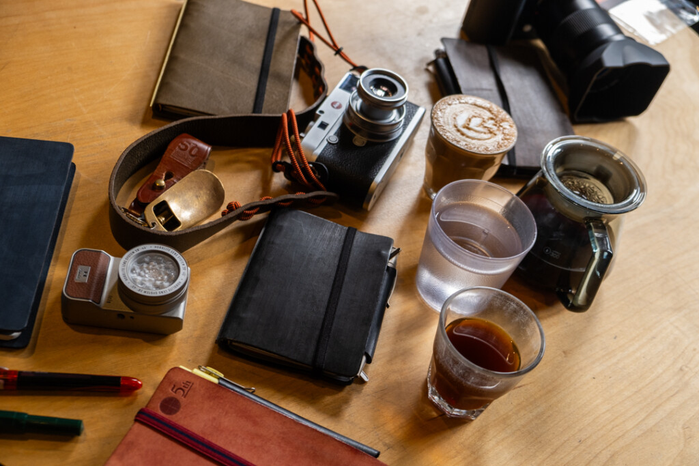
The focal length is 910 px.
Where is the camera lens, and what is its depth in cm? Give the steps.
Position in the image: (377, 106)
Edges: (368, 140), (387, 69)
Apparent size = √((387 - 368)² + (140 - 69)²) = 73 px
Actual size ≈ 5.6 cm
Depth = focal length · actual size / apparent size = 910 · 5.6 / 73 = 69.8 cm
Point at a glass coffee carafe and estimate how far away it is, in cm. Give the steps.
Position in the image: (577, 215)
Edges: (560, 301), (595, 140)
Apparent size = √((595 - 560)² + (301 - 140)²) = 165 px
Actual size ≈ 12.1 cm
Depth = focal length · actual size / apparent size = 910 · 12.1 / 165 = 66.7 cm
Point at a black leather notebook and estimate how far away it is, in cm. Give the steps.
Position in the image: (312, 297)
Edges: (244, 354), (380, 235)
Apparent size = √((380 - 244)² + (354 - 235)²) = 181 px
Actual size ≈ 12.5 cm
Depth = focal length · actual size / apparent size = 910 · 12.5 / 181 = 62.8 cm
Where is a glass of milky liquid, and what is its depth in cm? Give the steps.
Position in the image: (472, 239)
Edges: (422, 297), (512, 194)
Apparent size = √((512 - 422)² + (297 - 194)²) = 137 px
Actual size ≈ 10.0 cm
Depth = focal length · actual size / apparent size = 910 · 10.0 / 137 = 66.4 cm
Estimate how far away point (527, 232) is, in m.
0.658
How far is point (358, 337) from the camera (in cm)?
62.0
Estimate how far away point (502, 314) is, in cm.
61.5
